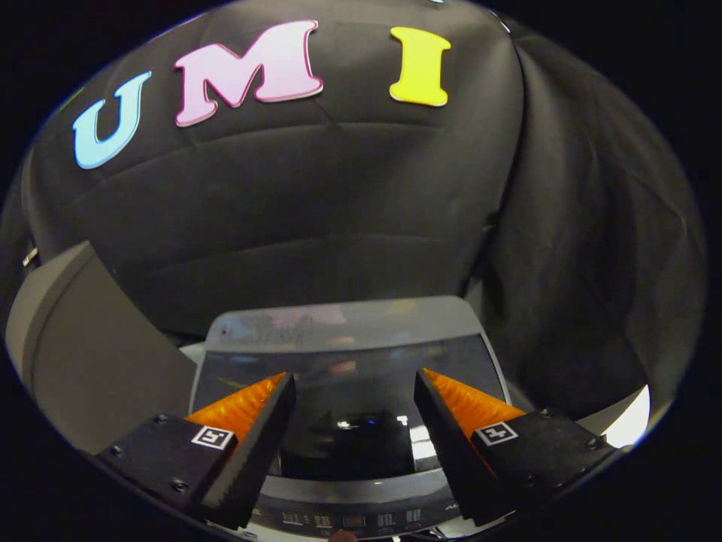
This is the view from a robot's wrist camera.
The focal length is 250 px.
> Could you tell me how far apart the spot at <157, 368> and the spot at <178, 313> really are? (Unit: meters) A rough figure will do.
0.72 m
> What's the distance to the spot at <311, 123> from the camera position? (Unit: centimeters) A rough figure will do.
45 cm
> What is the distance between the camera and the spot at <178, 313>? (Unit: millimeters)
733 mm
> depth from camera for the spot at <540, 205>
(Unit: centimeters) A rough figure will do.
53 cm
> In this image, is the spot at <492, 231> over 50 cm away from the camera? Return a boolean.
true
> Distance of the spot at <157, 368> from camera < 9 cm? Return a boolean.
false
